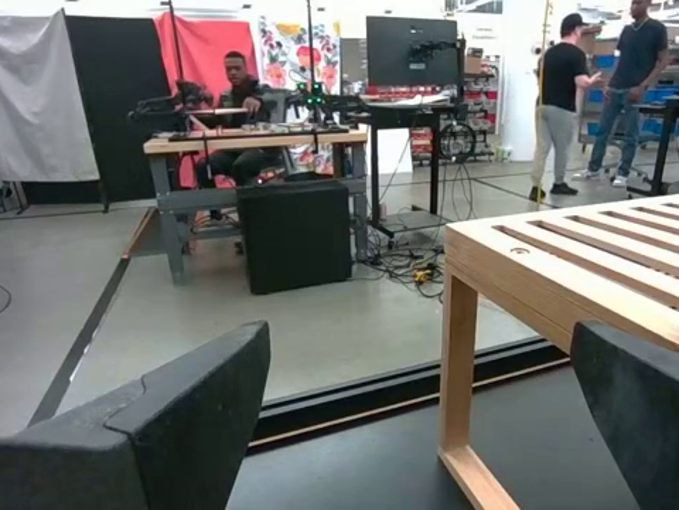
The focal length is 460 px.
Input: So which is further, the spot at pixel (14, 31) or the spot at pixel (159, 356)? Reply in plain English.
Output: My answer is the spot at pixel (14, 31).
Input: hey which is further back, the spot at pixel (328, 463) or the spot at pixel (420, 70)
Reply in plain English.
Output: The spot at pixel (420, 70) is farther.
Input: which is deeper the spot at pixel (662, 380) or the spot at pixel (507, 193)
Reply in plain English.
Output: That would be the spot at pixel (507, 193).
